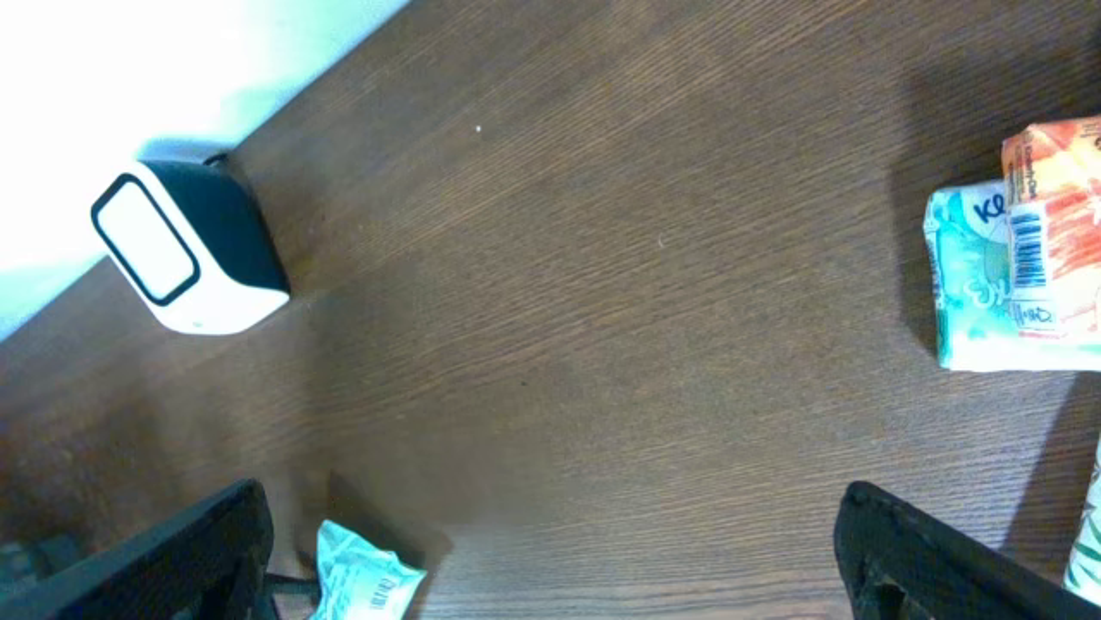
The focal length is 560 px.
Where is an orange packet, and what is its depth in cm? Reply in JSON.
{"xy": [1053, 154], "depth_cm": 18.5}
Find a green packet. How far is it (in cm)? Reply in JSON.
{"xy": [981, 343], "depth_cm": 21.9}
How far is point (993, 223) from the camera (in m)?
0.213
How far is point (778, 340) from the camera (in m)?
0.280
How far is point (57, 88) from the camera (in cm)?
33.8
